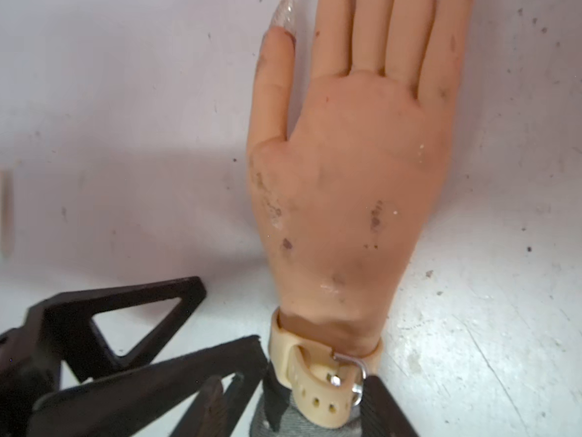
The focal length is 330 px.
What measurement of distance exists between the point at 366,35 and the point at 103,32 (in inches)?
7.24

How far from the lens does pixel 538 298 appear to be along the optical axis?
0.462ft

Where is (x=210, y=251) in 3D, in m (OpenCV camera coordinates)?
(-0.050, 0.019, 0.209)

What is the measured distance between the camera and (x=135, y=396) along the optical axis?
4.52 inches

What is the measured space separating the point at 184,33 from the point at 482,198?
0.593 feet

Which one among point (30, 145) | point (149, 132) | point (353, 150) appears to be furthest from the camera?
point (30, 145)

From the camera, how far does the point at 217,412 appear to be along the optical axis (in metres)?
0.088

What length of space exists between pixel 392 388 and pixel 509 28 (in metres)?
0.165

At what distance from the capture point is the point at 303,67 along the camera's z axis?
16.7 cm

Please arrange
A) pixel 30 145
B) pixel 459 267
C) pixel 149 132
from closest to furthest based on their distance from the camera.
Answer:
pixel 459 267 → pixel 149 132 → pixel 30 145

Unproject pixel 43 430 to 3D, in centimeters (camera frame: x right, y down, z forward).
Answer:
(-7.3, 5.8, 10.3)

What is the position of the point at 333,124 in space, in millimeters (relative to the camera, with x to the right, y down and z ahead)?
(17, -36, 134)

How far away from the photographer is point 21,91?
0.267 m

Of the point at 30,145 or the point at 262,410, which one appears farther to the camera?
the point at 30,145

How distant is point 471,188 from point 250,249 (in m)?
0.120

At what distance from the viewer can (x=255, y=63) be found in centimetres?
17.7

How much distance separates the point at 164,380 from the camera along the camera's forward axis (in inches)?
4.80

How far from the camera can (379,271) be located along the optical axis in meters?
0.138

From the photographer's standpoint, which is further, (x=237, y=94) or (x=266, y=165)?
(x=237, y=94)

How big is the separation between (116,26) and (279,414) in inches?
9.19

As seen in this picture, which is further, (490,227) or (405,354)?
(405,354)

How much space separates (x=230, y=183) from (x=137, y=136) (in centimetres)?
7.6

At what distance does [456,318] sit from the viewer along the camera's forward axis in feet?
0.514
